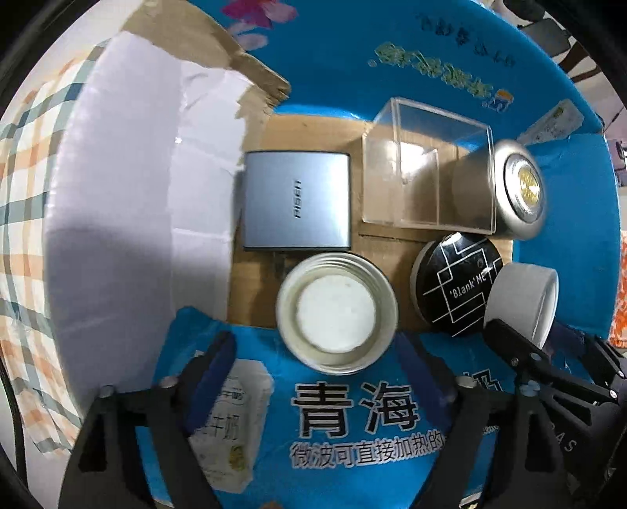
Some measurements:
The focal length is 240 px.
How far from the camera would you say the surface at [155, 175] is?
The depth is 9.1 centimeters.
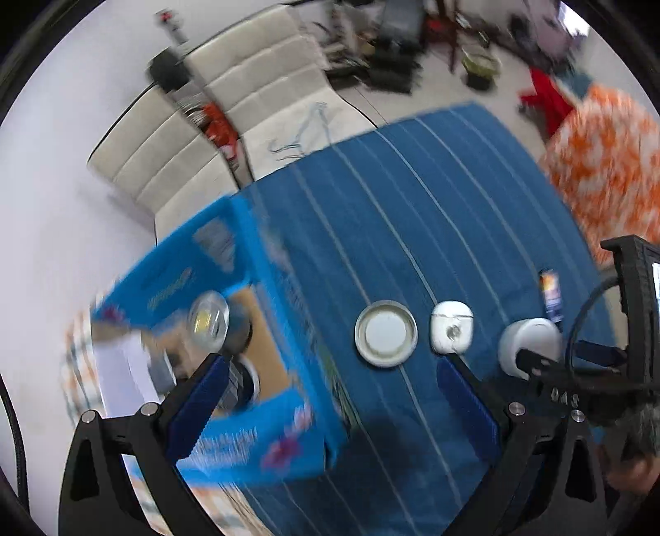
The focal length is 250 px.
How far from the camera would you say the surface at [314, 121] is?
The depth is 72.3 centimeters.
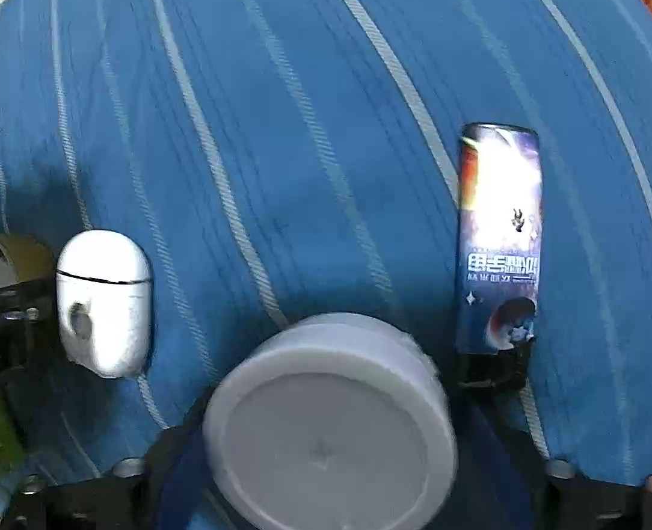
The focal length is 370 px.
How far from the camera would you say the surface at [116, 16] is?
The depth is 12.1 centimeters.
